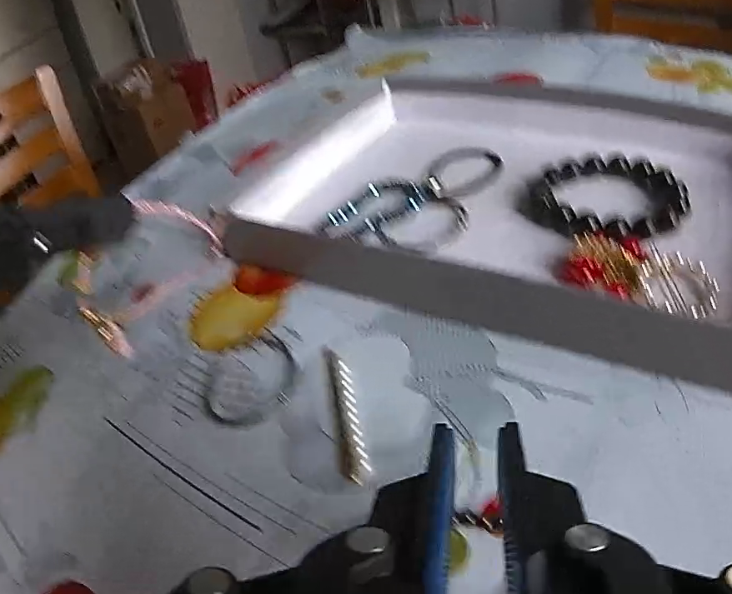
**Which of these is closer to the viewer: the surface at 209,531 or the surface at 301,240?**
the surface at 209,531

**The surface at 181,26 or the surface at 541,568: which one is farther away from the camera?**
the surface at 181,26

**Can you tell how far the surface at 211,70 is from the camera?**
86.4 in

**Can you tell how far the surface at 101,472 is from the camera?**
8.3 in

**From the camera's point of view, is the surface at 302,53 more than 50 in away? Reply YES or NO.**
YES

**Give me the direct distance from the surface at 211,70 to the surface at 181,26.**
11.0 in

